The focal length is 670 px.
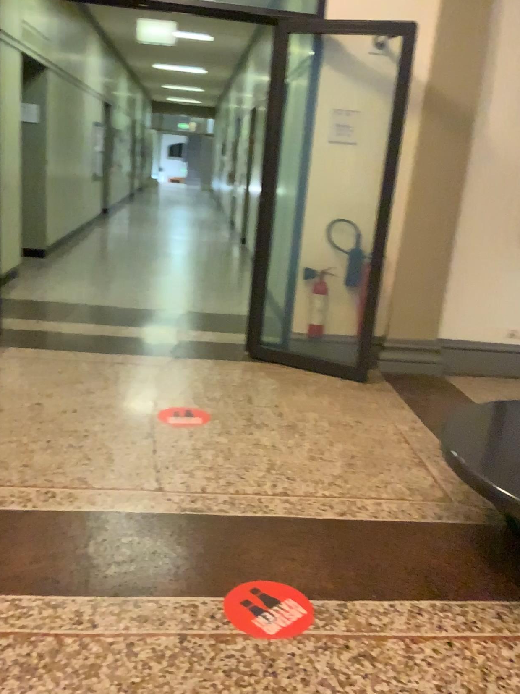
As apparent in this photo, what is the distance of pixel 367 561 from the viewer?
2519 mm

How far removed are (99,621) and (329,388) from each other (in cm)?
262

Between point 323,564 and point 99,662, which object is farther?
point 323,564

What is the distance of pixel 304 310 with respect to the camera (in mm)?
4966

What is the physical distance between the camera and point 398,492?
3089 millimetres

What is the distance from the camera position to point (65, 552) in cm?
238

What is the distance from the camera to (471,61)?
15.0 ft

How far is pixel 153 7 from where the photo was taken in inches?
174

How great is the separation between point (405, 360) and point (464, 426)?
2.19 meters

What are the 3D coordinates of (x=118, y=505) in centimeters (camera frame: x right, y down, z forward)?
(-58, 65, 275)

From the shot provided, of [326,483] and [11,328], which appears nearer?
[326,483]

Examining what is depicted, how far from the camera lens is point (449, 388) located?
4482mm

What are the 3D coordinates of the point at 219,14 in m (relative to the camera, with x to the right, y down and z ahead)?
(-0.26, -2.18, 4.39)

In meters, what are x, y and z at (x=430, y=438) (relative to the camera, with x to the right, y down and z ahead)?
(0.95, 0.51, 3.72)

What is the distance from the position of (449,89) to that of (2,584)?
4.07 m

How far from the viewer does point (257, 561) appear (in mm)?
2449

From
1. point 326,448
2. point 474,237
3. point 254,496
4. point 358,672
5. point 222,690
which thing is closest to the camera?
point 222,690

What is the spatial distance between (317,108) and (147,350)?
205cm

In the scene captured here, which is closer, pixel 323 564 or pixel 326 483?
pixel 323 564

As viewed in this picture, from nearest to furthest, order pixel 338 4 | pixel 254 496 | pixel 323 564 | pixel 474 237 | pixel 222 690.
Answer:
pixel 222 690
pixel 323 564
pixel 254 496
pixel 338 4
pixel 474 237

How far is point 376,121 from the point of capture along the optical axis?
4665 mm

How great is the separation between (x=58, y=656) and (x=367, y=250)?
361 cm

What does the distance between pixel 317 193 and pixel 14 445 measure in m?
2.73
